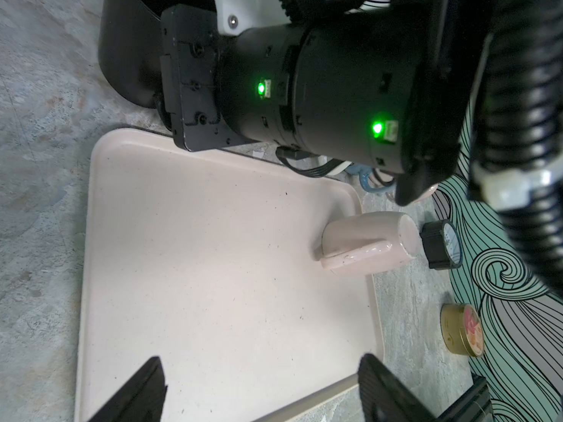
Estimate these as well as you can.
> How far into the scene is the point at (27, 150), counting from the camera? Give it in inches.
It's roughly 7in from the lens.
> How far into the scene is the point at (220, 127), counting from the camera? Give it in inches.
It's roughly 6in from the lens.
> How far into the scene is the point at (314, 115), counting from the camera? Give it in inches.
It's roughly 4in from the lens.
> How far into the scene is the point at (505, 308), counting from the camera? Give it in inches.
It's roughly 25in from the lens.
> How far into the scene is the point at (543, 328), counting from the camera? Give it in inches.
It's roughly 23in from the lens.
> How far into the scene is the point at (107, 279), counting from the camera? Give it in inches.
It's roughly 8in from the lens.
